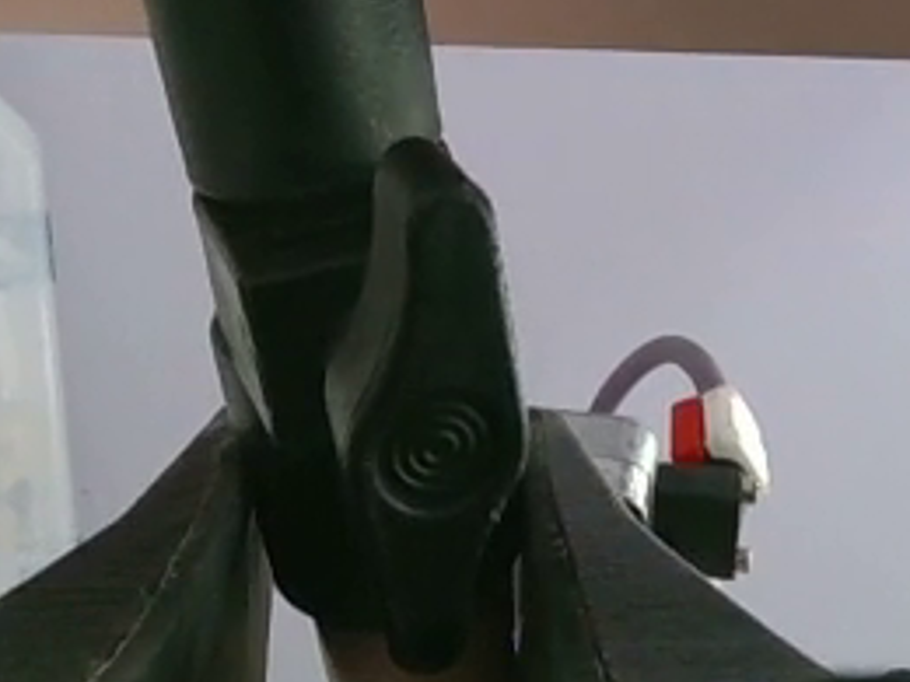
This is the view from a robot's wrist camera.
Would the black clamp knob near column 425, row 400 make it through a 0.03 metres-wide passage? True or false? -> true
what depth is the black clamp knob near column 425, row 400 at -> It's about 10.7 centimetres away.
